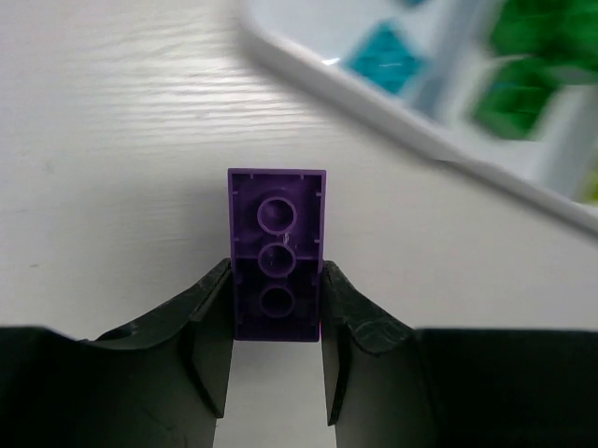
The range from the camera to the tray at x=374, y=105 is 0.169 m.
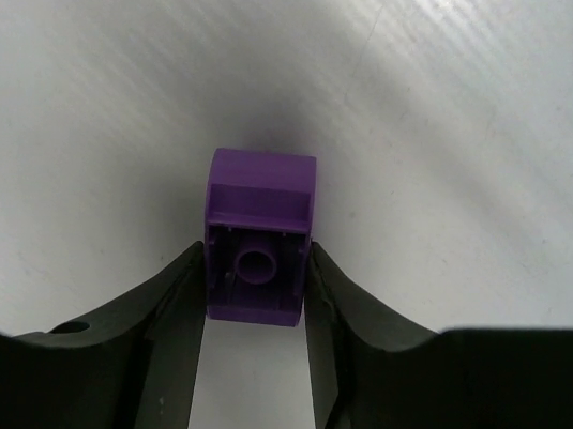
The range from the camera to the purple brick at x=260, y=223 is 0.118 m.
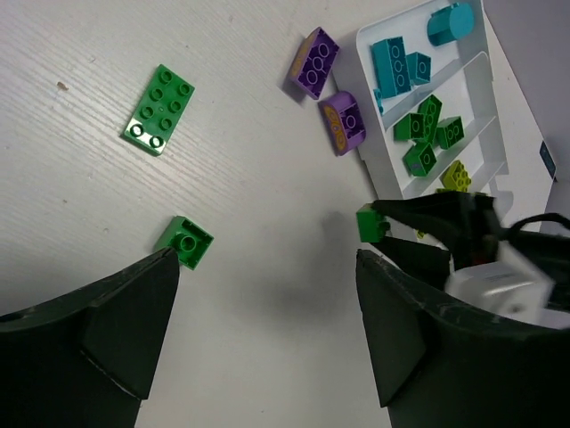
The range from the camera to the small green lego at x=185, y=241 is 0.286 m.
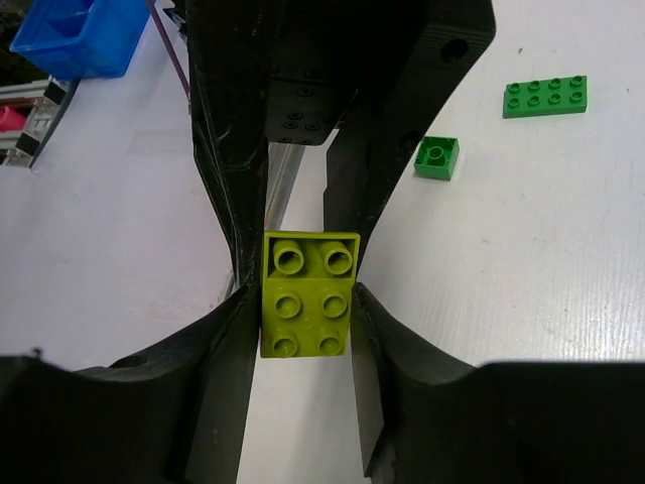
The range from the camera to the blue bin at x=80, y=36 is 0.610 m.
